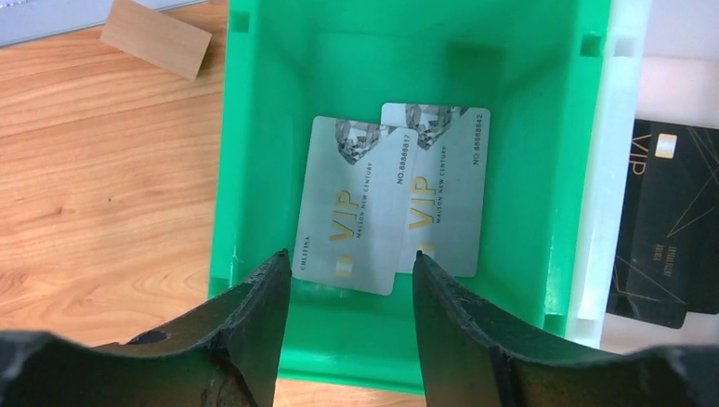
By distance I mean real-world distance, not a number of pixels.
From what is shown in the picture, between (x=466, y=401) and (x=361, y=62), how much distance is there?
0.550 ft

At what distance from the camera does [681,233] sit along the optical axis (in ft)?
0.632

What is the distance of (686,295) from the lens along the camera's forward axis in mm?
195

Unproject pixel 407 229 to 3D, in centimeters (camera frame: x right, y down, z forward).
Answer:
(2.4, 1.3, 20.4)

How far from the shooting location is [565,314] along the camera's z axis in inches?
5.05

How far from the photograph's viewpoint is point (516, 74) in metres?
0.174

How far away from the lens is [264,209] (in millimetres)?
159

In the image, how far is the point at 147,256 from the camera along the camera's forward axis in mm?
221

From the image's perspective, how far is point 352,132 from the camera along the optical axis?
20.4 cm

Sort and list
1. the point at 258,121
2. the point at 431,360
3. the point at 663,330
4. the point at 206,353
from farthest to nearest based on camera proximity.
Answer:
the point at 663,330 > the point at 258,121 > the point at 431,360 > the point at 206,353

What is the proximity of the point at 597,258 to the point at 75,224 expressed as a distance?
25.5 cm

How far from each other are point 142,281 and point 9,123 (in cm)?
11.6

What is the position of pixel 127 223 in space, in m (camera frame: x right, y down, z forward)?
(-0.129, 0.011, 0.221)

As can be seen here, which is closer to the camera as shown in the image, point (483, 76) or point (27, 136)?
point (483, 76)

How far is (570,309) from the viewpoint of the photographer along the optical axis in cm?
12.8

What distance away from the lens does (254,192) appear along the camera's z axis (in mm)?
147

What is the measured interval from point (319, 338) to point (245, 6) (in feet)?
0.445

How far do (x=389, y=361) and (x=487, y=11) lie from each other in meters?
0.155

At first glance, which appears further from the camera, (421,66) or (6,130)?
(6,130)

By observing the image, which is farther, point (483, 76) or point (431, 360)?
point (483, 76)

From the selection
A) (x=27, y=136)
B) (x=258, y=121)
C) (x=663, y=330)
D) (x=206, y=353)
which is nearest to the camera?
(x=206, y=353)

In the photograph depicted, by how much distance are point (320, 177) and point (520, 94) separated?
10.0 cm

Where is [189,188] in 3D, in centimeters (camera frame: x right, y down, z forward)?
(-9.2, -0.8, 21.7)
